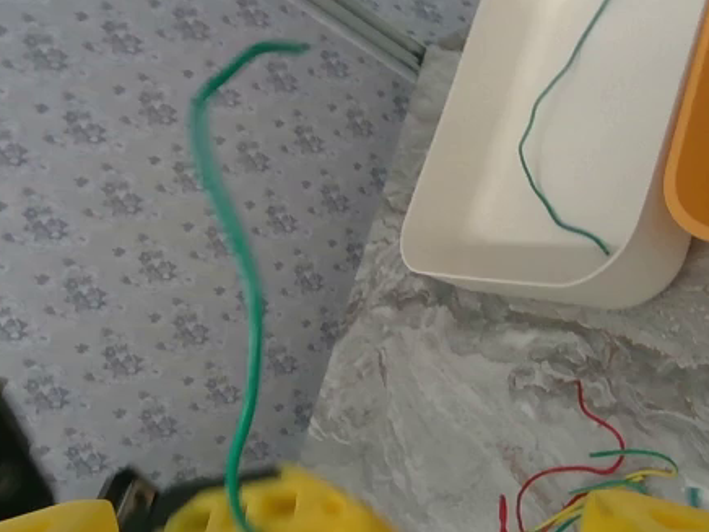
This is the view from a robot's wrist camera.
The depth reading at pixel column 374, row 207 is 911 millimetres.
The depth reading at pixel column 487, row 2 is 643 millimetres.
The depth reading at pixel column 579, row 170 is 555 millimetres.
